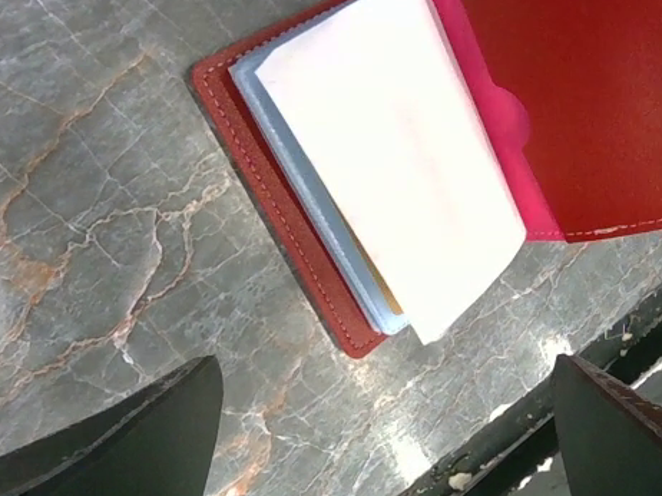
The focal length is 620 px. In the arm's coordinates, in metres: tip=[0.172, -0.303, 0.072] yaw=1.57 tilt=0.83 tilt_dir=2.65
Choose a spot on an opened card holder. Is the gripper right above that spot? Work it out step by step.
Opened card holder: pixel (624, 93)
Going straight down, the gripper lands at: (299, 324)
Gap right in the picture ≈ 0.081 m
Gap up in the picture ≈ 0.071 m
Picture right, in the arm's axes = (cos(yaw), sin(yaw)) = (cos(1.57), sin(1.57)) = (0.001, 1.000)
Picture up, in the arm's axes = (-sin(yaw), cos(yaw)) = (-1.000, 0.001)
Move = gap right * picture right + gap up * picture up = 0.081 * (0.001, 1.000) + 0.071 * (-1.000, 0.001) = (-0.071, 0.081) m
New position = tip + move = (0.172, -0.303) + (-0.071, 0.081) = (0.101, -0.222) m
Length of the move = sqrt((-0.071)^2 + 0.081^2) = 0.108 m
Lined up (within 0.02 m)? 0.108 >= 0.02, so no
